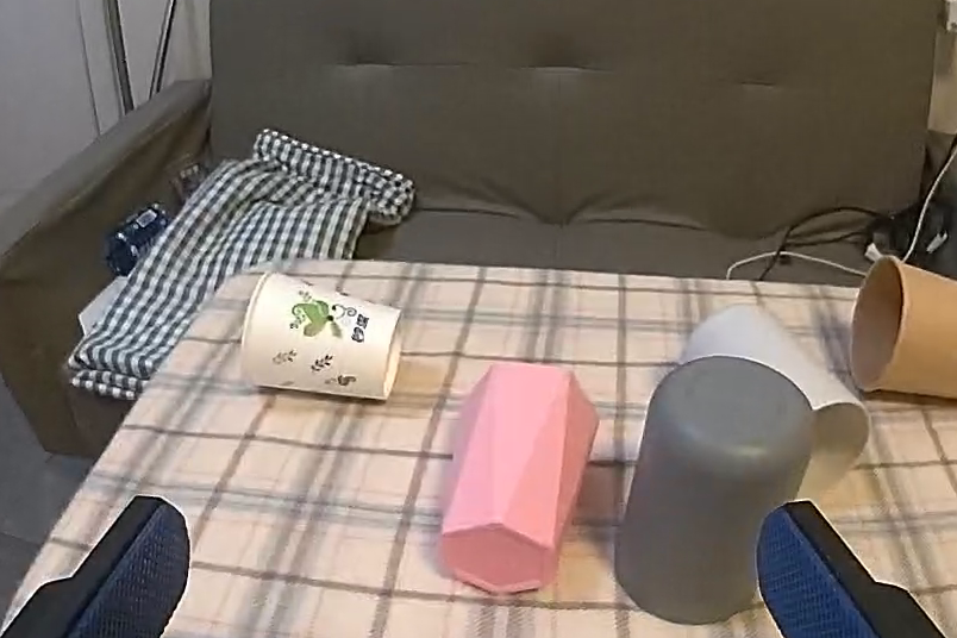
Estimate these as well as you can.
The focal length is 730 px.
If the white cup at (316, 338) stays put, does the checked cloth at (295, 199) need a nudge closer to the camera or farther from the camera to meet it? Closer
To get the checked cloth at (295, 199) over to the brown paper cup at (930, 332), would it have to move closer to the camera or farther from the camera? Closer
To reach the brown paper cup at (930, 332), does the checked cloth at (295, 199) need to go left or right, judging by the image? Right
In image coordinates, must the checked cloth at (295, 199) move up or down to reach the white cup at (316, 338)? Down
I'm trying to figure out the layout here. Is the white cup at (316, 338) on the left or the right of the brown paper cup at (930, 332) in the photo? Left
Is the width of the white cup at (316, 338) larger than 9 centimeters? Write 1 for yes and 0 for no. 0
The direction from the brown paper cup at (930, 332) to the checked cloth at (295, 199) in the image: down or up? Up
